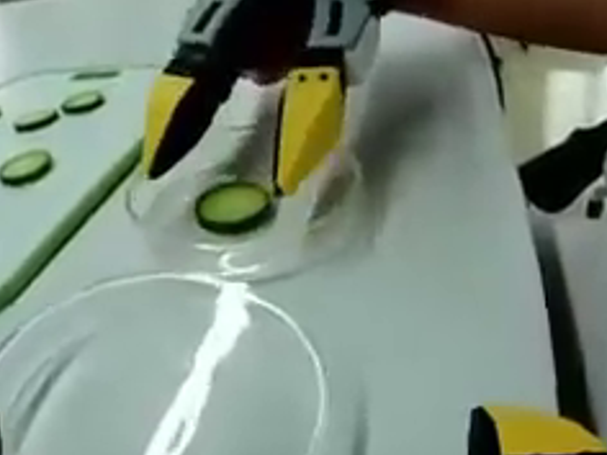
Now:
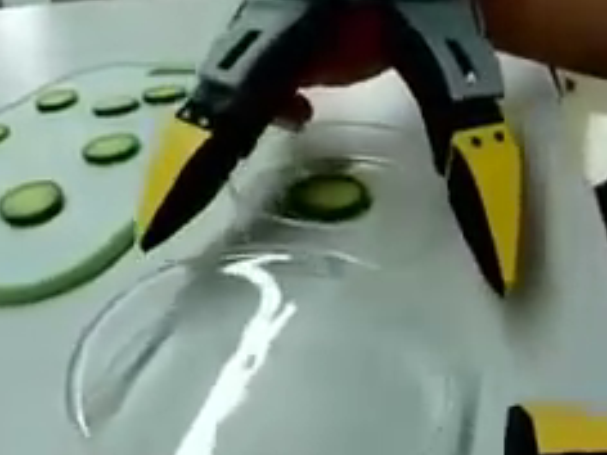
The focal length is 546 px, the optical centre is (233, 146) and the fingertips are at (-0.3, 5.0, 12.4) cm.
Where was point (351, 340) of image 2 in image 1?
[244, 361]
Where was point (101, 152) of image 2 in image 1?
[15, 173]
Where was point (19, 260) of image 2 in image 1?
out of view
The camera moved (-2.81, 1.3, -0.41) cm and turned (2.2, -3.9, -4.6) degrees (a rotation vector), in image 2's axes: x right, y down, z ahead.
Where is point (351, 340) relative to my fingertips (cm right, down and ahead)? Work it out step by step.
Match in image 1: (244, 361)
Lens distortion: too large to triangulate
Depth by eye ≈ 16.0 cm
Right of the camera ≈ 3.7 cm
Down from the camera ≈ 6.1 cm
Offset = (right, down, depth) - fingertips = (3.7, 6.1, 16.0) - (-0.3, 5.0, 12.4) = (4.0, 1.1, 3.6) cm
Between the fingers? no
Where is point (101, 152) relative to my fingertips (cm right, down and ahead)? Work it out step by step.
Match in image 1: (15, 173)
Lens distortion: too large to triangulate
Depth by eye ≈ 28.7 cm
Right of the camera ≈ -7.1 cm
Down from the camera ≈ 0.4 cm
Offset = (right, down, depth) - fingertips = (-7.1, 0.4, 28.7) - (-0.3, 5.0, 12.4) = (-6.8, -4.6, 16.3) cm
Between the fingers? no
